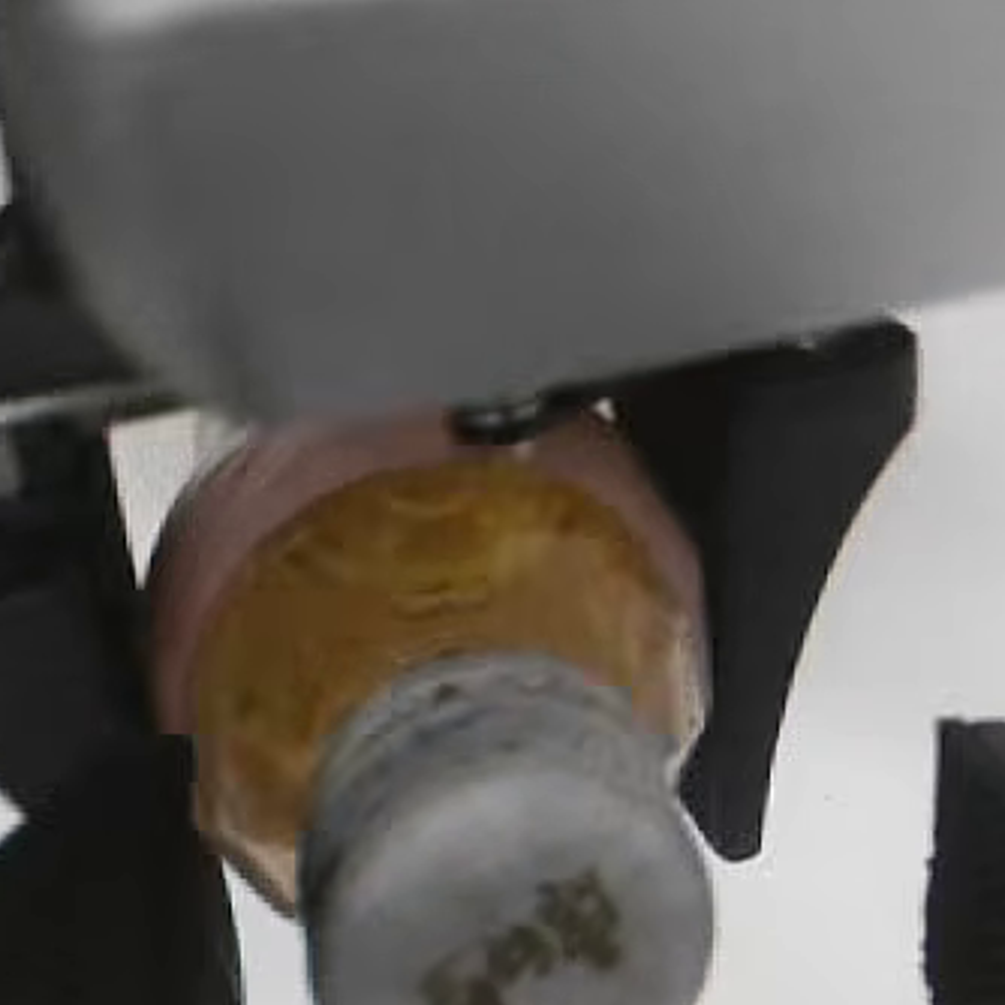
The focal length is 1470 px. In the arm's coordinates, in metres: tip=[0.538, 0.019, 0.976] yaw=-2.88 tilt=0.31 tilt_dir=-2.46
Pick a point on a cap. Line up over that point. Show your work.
Cap: at (500, 928)
Where the gripper would land: (577, 843)
Offset right in the image ≈ -0.010 m
Offset up in the image ≈ 0.004 m
Image right, in the arm's axes = (cos(yaw), sin(yaw)) = (cos(-2.88), sin(-2.88)) = (-0.966, -0.259)
Image up, in the arm's axes = (-sin(yaw), cos(yaw)) = (0.259, -0.966)
Move = offset right * image right + offset up * image up = -0.010 * (-0.966, -0.259) + 0.004 * (0.259, -0.966) = (0.011, -0.001) m
Goal = tip + move = (0.538, 0.019) + (0.011, -0.001) = (0.549, 0.018) m
Distance to move = sqrt(0.011^2 + (-0.001)^2) = 0.011 m
Lined up before the move (within 0.02 m)? 0.011 < 0.02, so yes
